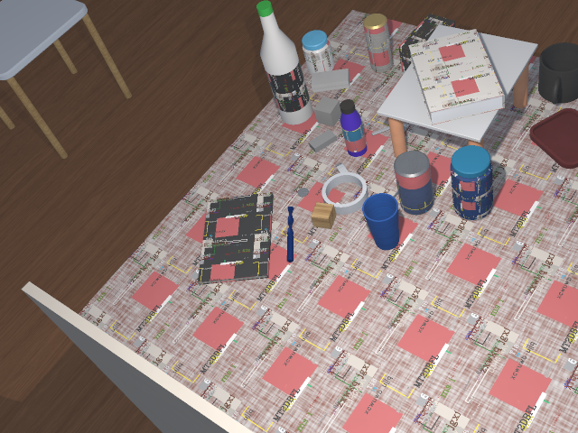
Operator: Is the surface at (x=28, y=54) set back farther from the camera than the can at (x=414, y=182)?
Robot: yes
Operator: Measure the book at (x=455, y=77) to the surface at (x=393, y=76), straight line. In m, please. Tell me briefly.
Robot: Around 0.32 metres, point to point.
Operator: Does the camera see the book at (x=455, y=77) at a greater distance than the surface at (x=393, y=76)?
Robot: no
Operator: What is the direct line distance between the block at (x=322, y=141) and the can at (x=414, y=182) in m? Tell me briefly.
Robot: Roughly 0.30 metres.
